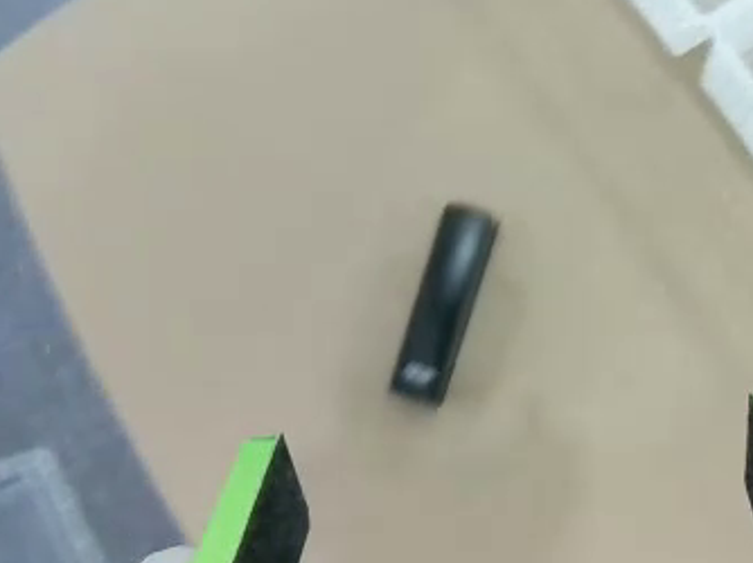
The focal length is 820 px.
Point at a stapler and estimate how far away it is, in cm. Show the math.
Location: (445, 305)
Opposite edges: (414, 398), (474, 207)
Size in the image = √((474 − 414)² + (398 − 207)²) = 200 px
Physical size ≈ 11.1 cm
Distance = focal length × physical size / size in the image = 820 × 11.1 / 200 = 45.5 cm
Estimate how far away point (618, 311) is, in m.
0.49
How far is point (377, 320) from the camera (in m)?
0.49
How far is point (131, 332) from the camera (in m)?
0.49
